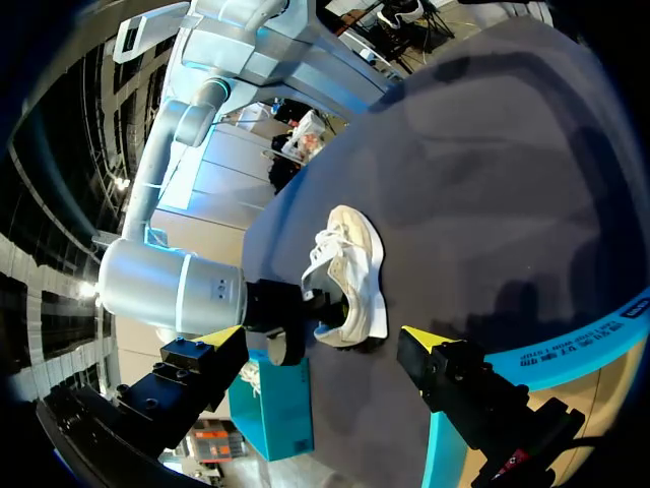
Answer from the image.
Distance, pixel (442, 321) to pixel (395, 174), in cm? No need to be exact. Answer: About 30 centimeters
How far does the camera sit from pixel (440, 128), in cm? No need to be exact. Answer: About 33 centimeters
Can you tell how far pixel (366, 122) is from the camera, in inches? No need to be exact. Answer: About 20 inches
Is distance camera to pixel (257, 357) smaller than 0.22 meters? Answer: Nope
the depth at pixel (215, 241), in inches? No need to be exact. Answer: About 86 inches
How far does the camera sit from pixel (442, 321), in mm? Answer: About 277 millimeters
